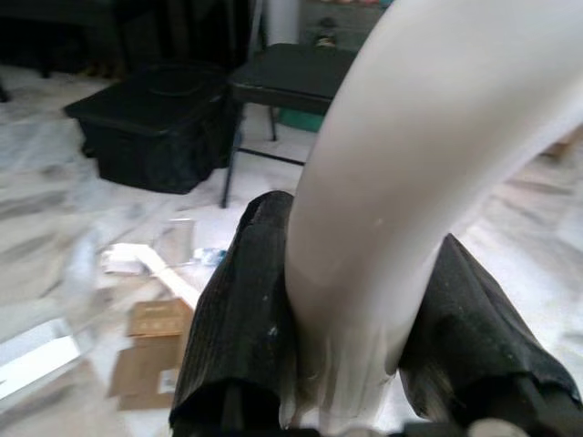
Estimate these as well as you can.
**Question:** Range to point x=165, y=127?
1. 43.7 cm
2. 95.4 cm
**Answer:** 2

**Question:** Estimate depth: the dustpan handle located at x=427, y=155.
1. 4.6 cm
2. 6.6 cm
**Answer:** 2

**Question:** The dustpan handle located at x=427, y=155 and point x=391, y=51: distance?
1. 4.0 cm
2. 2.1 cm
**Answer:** 2

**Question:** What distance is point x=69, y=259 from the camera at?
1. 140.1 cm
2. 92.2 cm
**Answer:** 2

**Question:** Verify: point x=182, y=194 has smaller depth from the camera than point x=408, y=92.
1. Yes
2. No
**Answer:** 2

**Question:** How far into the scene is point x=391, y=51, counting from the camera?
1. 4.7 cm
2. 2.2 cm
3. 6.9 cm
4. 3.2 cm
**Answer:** 3

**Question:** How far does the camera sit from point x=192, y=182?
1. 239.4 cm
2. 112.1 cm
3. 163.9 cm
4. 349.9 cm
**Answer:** 2

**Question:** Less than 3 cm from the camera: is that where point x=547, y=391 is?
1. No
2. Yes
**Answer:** 1

